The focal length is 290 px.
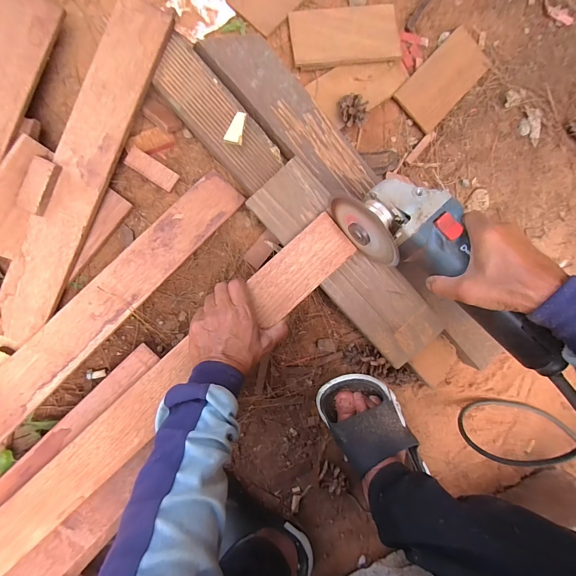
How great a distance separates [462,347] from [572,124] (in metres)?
0.395

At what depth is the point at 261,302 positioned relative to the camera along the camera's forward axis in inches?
14.57

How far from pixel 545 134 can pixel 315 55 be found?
385mm

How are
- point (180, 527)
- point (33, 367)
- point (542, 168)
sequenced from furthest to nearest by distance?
point (542, 168) → point (33, 367) → point (180, 527)

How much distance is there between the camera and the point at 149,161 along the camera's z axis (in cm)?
39.6

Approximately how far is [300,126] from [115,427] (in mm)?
455

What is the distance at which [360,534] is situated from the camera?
0.460m

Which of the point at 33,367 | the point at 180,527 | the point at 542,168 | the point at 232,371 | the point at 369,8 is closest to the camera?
the point at 180,527

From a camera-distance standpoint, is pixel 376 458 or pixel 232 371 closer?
pixel 232 371

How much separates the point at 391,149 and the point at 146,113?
0.358 metres

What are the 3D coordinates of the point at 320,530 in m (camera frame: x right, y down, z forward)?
(0.051, 0.382, 0.457)

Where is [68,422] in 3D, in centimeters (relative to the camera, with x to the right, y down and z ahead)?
(-28.8, 17.7, 38.1)

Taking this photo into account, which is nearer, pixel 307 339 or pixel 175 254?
pixel 175 254

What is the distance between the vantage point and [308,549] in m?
0.442

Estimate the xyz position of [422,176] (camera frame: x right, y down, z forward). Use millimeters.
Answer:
(209, -174, 451)

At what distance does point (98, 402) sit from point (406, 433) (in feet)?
1.412

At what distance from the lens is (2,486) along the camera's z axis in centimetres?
37.4

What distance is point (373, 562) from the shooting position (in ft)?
1.476

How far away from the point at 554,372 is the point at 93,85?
1.994 ft

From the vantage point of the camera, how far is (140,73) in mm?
359

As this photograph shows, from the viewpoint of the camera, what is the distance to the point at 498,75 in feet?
1.496

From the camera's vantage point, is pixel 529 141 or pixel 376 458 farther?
pixel 529 141

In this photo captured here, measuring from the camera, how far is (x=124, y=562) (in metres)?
0.184
